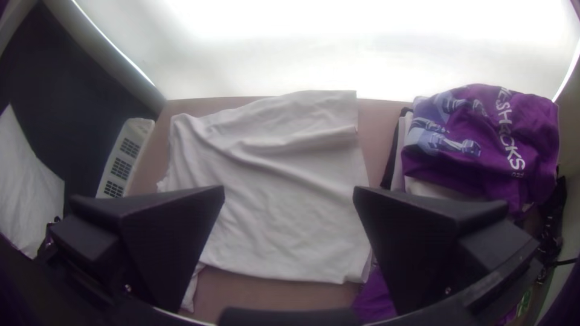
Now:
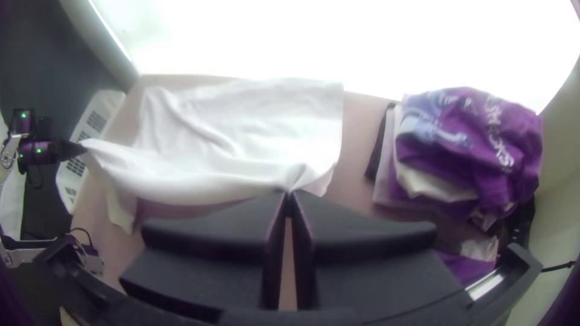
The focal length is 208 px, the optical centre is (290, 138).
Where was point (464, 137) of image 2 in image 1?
[471, 143]
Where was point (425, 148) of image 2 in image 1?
[430, 160]
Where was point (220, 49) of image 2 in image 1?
[238, 69]
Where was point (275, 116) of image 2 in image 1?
[294, 133]
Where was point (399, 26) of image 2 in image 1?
[404, 25]
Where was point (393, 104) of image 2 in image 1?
[405, 110]
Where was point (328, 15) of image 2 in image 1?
[332, 25]
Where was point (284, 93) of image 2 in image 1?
[301, 109]
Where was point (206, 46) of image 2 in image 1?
[224, 69]
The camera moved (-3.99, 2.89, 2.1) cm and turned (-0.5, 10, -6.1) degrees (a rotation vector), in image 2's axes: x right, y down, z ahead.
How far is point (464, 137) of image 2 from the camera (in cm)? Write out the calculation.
Same point in image 1: (471, 143)
Lens distortion: too large to triangulate
Depth by eye ≈ 20.6 cm
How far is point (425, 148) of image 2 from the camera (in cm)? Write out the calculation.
Same point in image 1: (430, 160)
Lens distortion: too large to triangulate
Depth by eye ≈ 22.7 cm
